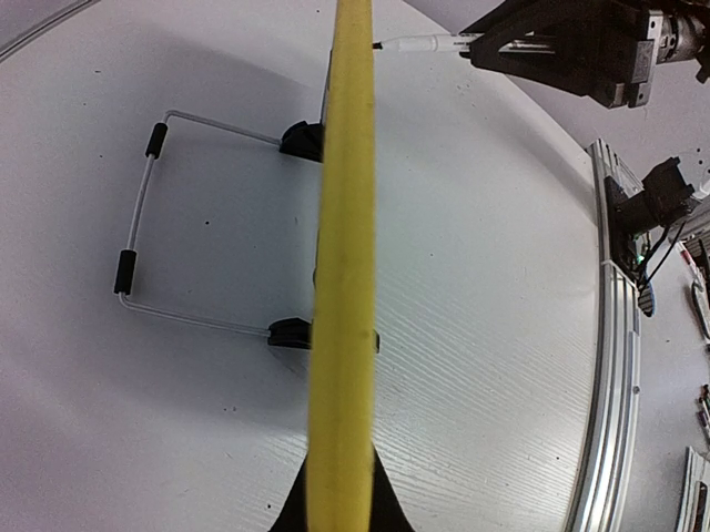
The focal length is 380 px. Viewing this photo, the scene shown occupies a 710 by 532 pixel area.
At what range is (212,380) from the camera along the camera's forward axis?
216 mm

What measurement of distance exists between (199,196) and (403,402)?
21.1 centimetres

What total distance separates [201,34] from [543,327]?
0.464m

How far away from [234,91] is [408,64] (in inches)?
9.51

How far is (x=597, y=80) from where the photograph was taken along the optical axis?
0.560 ft

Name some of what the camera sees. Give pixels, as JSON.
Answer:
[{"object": "wire stand", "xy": [127, 272]}]

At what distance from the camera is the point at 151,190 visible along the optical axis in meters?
0.244

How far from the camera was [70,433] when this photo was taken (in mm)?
165

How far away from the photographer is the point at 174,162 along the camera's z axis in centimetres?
25.9

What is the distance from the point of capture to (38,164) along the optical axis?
212 mm

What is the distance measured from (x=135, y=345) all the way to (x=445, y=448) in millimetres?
232

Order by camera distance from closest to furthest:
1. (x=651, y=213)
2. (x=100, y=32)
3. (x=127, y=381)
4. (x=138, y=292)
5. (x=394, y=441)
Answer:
(x=127, y=381) < (x=138, y=292) < (x=394, y=441) < (x=100, y=32) < (x=651, y=213)

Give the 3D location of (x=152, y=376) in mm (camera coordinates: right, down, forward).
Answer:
(-117, 71, 201)

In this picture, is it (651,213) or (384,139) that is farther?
(651,213)

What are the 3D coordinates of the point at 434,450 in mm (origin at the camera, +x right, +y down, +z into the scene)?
(67, 144, 255)

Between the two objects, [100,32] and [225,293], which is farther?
[100,32]

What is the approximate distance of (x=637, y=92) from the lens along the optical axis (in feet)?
0.515

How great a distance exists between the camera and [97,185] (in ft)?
0.746
